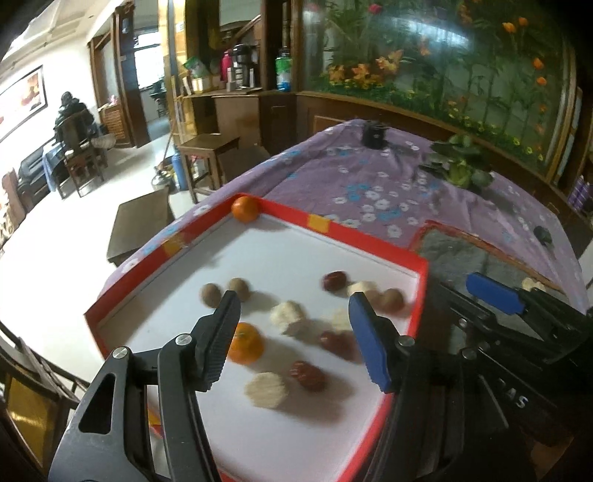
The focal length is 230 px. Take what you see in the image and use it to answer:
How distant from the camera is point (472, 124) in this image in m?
0.88

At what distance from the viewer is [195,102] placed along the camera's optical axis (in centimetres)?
161.0

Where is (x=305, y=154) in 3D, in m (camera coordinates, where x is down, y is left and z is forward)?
(-0.182, -0.024, 0.448)

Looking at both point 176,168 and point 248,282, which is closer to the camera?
point 248,282

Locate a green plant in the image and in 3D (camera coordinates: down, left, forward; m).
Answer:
(461, 165), at (-0.162, -0.356, 0.368)

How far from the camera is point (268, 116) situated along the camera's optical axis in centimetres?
136.0

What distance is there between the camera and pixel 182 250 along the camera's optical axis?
24.7 cm

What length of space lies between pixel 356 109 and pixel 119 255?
55.36 inches

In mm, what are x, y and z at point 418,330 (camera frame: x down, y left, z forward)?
(86, -122, 187)

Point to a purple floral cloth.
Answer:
(363, 185)

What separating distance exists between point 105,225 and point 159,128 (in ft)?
8.36

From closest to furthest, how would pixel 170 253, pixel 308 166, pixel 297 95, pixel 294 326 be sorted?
pixel 294 326
pixel 170 253
pixel 308 166
pixel 297 95

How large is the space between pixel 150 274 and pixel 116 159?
3.54 metres

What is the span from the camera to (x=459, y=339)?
0.17 meters

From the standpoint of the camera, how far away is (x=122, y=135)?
2.66 meters

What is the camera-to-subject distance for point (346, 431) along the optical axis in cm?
12.0

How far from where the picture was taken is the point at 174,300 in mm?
202

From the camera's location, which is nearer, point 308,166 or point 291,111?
point 308,166

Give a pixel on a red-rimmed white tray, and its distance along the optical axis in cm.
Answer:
(421, 293), 18.7 cm

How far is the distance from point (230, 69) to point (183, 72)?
0.44 m
